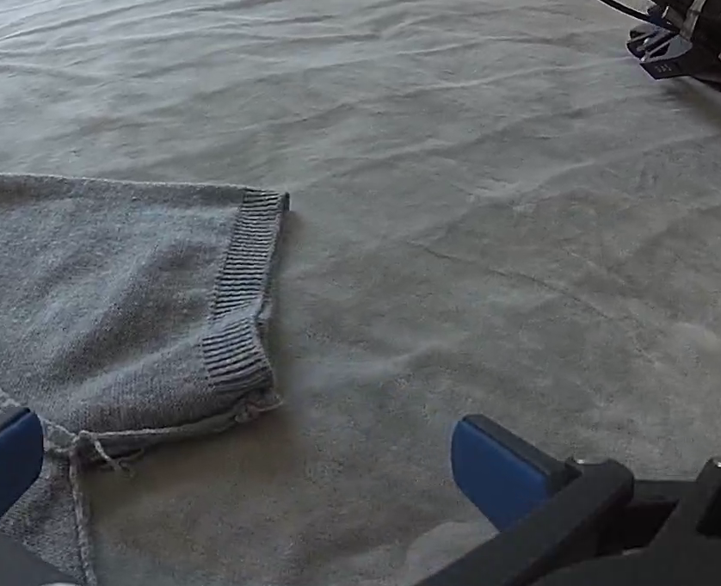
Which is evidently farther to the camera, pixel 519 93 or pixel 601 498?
pixel 519 93

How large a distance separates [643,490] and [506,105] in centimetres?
33.6

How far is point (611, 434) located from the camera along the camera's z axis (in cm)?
20.5

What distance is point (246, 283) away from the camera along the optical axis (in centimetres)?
24.9

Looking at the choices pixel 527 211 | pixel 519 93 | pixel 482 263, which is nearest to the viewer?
pixel 482 263

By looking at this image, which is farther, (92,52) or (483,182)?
(92,52)

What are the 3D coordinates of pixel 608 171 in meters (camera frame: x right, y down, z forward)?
(0.140, -0.065, 0.334)

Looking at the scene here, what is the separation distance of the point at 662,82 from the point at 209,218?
1.224 ft

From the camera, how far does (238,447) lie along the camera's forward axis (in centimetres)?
19.3

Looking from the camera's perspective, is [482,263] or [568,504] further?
[482,263]

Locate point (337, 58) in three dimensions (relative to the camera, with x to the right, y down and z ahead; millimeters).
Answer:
(-13, -165, 430)

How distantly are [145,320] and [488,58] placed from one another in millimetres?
330

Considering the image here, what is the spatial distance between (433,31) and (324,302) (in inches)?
12.77

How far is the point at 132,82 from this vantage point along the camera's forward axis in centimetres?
39.3

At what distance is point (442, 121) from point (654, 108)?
166 millimetres

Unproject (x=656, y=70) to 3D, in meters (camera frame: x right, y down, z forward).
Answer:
(0.228, -0.159, 0.422)

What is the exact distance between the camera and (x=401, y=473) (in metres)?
0.191

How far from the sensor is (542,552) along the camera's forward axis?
69 mm

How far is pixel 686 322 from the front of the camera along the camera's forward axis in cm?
24.8

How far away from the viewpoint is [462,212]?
29.6 cm

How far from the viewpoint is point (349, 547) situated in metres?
0.171

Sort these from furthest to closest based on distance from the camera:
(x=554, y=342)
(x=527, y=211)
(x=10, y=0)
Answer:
1. (x=10, y=0)
2. (x=527, y=211)
3. (x=554, y=342)

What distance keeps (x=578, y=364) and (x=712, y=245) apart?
12.4 centimetres
